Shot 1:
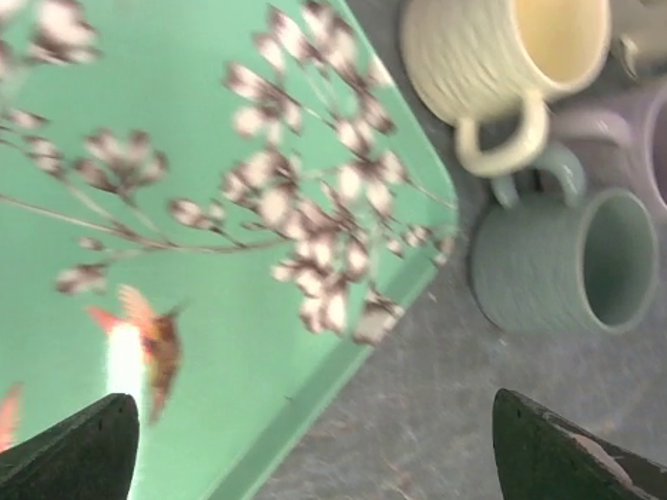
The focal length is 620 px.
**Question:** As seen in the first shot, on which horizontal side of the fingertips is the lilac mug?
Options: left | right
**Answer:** right

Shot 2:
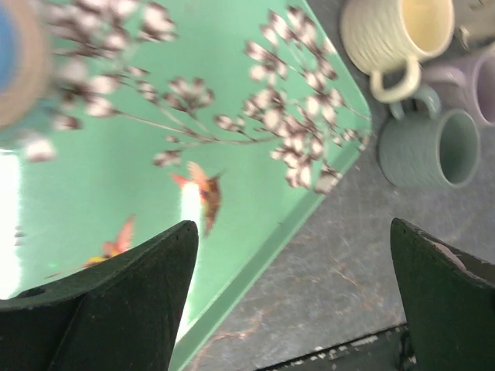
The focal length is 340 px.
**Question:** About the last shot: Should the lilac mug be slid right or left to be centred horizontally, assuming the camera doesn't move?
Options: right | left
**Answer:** left

